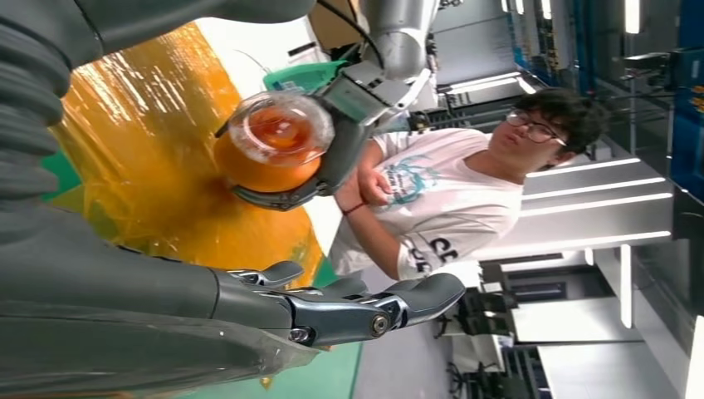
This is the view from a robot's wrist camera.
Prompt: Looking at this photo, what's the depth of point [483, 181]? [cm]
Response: 93.0cm

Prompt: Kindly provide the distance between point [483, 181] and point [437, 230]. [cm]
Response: 17.0cm

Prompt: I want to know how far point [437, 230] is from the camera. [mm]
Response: 925mm

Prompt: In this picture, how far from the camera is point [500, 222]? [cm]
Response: 90.7cm

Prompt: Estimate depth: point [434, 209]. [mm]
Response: 915mm

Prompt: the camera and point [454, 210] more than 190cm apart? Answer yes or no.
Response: No

